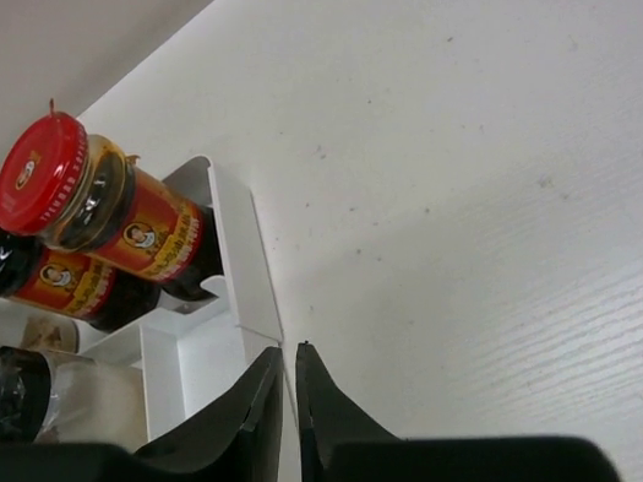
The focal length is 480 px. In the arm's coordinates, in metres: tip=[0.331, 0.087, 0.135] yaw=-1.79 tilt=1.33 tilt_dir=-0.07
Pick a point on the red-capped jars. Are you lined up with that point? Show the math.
Red-capped jars: pixel (146, 229)
Going straight down, the gripper lands at: (421, 410)
Gap right in the image ≈ -0.113 m
Gap up in the image ≈ 0.098 m
Image right, in the arm's axes = (cos(yaw), sin(yaw)) = (cos(-1.79), sin(-1.79)) = (-0.217, -0.976)
Image up, in the arm's axes = (-sin(yaw), cos(yaw)) = (0.976, -0.217)
Move = gap right * image right + gap up * image up = -0.113 * (-0.217, -0.976) + 0.098 * (0.976, -0.217) = (0.120, 0.089) m
Target = tip + move = (0.331, 0.087) + (0.120, 0.089) = (0.451, 0.176) m
Distance to move = sqrt(0.120^2 + 0.089^2) = 0.149 m
Lined up (within 0.02 m)? 0.149 >= 0.02, so no
